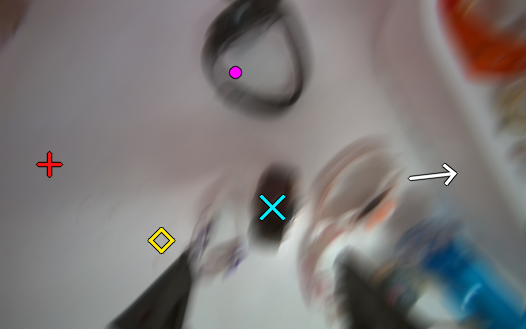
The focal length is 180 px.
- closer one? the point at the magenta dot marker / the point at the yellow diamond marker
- the point at the magenta dot marker
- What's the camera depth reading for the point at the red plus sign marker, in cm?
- 18.3 cm
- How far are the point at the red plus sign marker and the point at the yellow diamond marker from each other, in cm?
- 13.4 cm
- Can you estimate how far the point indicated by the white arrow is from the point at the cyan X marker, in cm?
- 11.7 cm
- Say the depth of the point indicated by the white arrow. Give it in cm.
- 11.5 cm
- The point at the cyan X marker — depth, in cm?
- 9.8 cm
